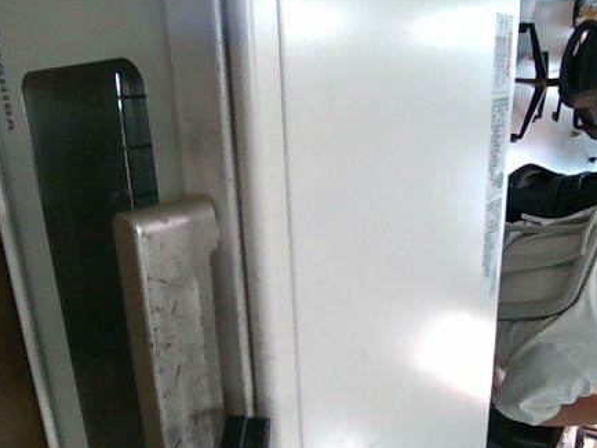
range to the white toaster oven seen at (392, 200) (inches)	8
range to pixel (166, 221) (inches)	5
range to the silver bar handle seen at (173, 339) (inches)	6
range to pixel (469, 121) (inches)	10
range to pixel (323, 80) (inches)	6
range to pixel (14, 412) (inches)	12
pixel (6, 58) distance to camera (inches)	9
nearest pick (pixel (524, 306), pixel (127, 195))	pixel (127, 195)
